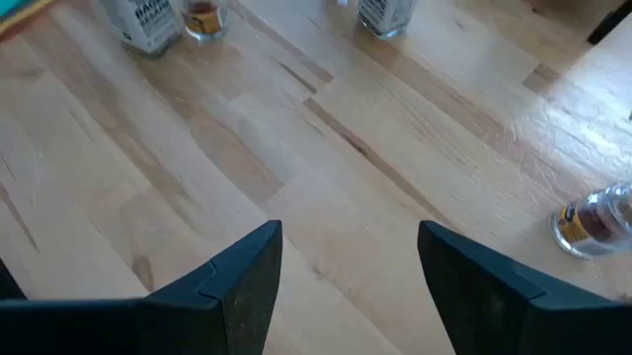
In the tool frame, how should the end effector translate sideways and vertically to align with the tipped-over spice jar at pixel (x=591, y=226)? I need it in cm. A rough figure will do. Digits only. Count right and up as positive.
[17, -5]
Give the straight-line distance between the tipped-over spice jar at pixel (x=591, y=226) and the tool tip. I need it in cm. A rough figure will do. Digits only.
20
